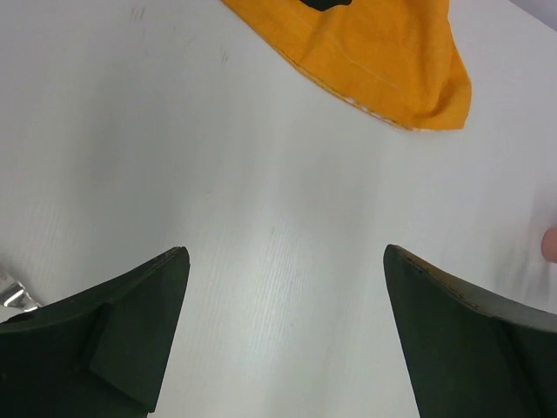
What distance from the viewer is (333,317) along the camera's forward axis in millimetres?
429

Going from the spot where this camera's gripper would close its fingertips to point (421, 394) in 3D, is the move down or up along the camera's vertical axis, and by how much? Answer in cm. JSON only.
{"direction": "down", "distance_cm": 4.0}

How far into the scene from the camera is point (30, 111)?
30.4 centimetres

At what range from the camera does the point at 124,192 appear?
0.336 meters

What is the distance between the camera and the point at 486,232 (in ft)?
1.735

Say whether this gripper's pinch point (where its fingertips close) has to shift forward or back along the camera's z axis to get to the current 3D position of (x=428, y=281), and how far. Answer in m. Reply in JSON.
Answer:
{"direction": "back", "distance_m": 0.048}

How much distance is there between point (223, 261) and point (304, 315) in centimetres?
12.3

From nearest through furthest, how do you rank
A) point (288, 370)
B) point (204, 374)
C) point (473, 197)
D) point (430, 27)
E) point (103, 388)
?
point (103, 388)
point (204, 374)
point (288, 370)
point (430, 27)
point (473, 197)

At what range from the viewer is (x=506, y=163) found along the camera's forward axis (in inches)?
21.29

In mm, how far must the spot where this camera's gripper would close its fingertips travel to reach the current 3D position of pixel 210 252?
235

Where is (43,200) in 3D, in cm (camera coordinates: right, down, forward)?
(-22.1, -0.8, 31.0)

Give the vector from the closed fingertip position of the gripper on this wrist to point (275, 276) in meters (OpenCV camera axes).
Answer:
(-0.010, 0.059, 0.249)

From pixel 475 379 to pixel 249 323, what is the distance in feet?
1.101

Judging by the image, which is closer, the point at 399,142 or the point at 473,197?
the point at 399,142

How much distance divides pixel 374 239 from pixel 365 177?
83mm

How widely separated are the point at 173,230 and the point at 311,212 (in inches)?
6.29

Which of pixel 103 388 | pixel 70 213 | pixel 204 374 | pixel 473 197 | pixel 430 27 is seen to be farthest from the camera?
pixel 473 197

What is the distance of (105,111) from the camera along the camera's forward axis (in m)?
0.327

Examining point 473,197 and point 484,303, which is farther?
point 473,197

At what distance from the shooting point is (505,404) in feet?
0.228

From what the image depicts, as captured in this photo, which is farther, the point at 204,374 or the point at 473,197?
the point at 473,197

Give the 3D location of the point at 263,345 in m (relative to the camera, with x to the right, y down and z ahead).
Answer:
(-0.023, 0.158, 0.396)

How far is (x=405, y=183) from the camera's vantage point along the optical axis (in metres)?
0.464

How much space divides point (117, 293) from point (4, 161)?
0.298 meters

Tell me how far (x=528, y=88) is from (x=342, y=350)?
522 millimetres

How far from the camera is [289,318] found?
407mm

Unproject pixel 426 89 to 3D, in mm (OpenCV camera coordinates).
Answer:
(199, -167, 469)
